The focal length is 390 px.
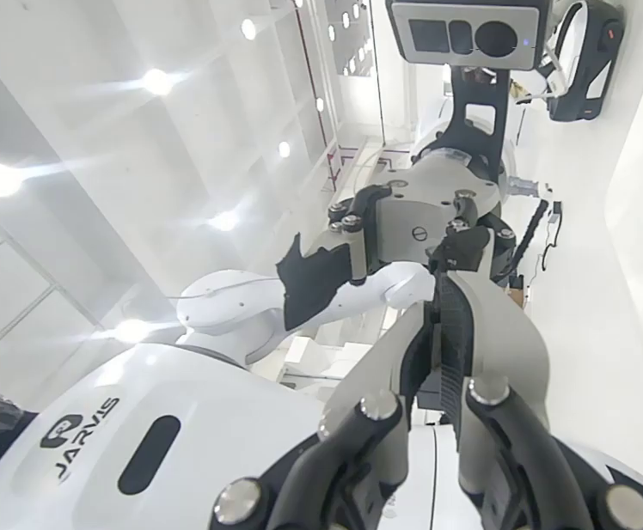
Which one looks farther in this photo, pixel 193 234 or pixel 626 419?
pixel 193 234

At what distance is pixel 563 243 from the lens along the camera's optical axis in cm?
292.4

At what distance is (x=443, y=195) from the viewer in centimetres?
19.8

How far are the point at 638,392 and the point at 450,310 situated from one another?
210.4 cm

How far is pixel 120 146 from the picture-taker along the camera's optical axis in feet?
15.924

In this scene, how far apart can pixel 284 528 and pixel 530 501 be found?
0.138 feet

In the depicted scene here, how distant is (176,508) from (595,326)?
2.557 metres

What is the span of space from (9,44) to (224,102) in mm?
2011

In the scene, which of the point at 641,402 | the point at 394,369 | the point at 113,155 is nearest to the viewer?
the point at 394,369

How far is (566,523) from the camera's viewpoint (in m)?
0.050

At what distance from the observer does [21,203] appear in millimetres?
4521

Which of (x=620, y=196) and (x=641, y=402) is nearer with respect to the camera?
(x=620, y=196)

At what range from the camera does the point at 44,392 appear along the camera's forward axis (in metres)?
4.671

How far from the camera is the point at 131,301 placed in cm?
530.0

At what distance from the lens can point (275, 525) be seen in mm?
65

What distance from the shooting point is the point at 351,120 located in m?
7.043

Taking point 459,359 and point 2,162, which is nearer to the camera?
point 459,359

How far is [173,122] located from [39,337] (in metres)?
2.627

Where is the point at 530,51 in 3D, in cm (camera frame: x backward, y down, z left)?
(-14.5, -8.7, -8.4)

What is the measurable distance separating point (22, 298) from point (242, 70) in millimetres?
3606

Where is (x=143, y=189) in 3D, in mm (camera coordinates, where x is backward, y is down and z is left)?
(-5062, -787, 1810)

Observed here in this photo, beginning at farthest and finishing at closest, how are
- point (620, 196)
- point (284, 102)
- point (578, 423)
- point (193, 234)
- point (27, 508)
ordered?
1. point (284, 102)
2. point (193, 234)
3. point (578, 423)
4. point (620, 196)
5. point (27, 508)

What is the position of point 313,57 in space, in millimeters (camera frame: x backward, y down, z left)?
(-6581, -3220, 3)
